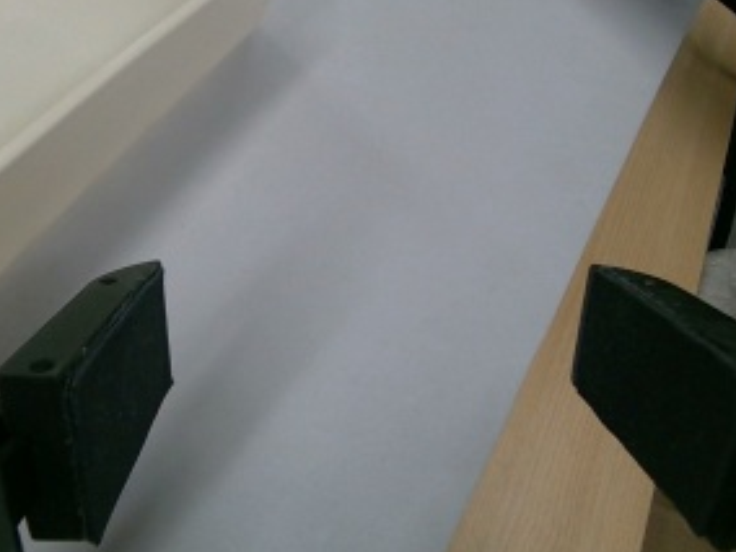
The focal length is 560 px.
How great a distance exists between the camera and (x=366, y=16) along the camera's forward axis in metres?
0.243

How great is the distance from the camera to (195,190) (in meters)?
0.171

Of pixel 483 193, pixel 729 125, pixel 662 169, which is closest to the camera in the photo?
pixel 483 193

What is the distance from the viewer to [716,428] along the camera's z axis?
0.247 ft

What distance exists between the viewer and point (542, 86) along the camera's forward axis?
271 millimetres

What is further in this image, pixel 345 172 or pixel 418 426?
pixel 345 172

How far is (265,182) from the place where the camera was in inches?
7.21

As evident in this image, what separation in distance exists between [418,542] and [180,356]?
0.081 meters

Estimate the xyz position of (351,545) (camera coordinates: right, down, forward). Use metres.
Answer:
(-0.005, 0.070, 0.143)

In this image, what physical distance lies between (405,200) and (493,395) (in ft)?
0.241

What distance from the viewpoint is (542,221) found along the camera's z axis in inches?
9.03

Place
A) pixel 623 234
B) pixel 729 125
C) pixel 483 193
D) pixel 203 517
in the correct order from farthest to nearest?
pixel 729 125
pixel 623 234
pixel 483 193
pixel 203 517

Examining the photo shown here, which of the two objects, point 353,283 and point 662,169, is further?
point 662,169

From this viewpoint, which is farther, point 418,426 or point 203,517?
point 418,426

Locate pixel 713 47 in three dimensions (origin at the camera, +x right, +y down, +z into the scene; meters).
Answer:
(0.215, -0.143, 0.375)

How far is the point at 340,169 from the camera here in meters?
0.199

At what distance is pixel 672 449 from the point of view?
83mm

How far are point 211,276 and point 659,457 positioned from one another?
0.390ft

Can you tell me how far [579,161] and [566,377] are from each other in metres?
0.102

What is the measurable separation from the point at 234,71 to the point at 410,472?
0.484 feet

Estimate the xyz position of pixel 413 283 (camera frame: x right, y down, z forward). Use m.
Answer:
(0.014, 0.003, 0.189)

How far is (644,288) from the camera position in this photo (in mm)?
91
